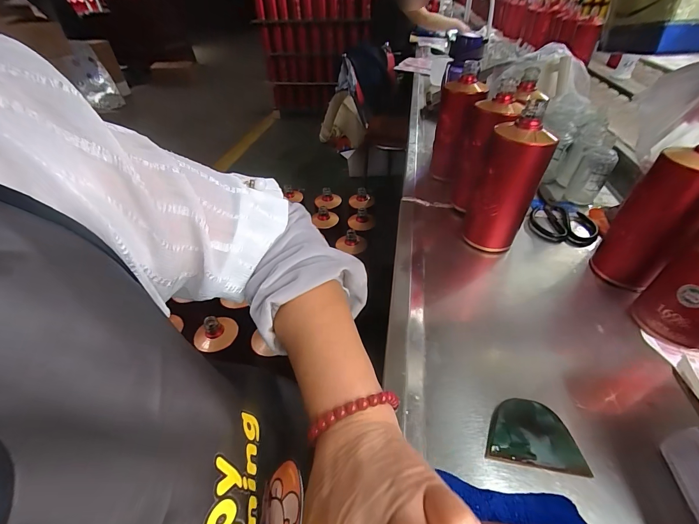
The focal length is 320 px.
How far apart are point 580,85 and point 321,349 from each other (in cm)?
84.3

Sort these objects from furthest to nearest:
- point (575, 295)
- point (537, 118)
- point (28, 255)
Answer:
point (575, 295) → point (537, 118) → point (28, 255)

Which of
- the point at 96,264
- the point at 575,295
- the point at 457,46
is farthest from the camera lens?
the point at 457,46

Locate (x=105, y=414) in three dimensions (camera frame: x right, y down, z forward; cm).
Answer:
(-10.3, 6.5, 13.5)

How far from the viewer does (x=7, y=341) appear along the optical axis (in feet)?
0.400

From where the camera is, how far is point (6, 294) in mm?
128

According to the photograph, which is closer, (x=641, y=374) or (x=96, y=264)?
(x=96, y=264)

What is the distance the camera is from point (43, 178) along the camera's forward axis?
5.97 inches

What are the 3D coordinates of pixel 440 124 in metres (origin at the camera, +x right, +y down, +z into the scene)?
(0.174, -0.264, 0.613)

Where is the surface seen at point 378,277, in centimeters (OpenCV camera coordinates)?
(8.8, 4.6, 95.3)

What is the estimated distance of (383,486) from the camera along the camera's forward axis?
15.9 cm

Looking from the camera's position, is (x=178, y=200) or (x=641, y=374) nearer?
(x=178, y=200)

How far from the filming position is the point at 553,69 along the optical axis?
704 millimetres

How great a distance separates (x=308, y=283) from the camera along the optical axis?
0.853 feet

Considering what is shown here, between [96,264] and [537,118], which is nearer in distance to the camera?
[96,264]

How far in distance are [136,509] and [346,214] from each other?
33.24 inches

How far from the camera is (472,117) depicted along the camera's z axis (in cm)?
52.5

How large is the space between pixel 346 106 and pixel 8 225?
154.6cm

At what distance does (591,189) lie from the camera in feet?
2.002

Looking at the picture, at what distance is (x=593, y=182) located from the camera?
0.606m

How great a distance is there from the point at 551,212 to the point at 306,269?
0.540 meters

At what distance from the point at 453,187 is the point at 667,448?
1.517 feet
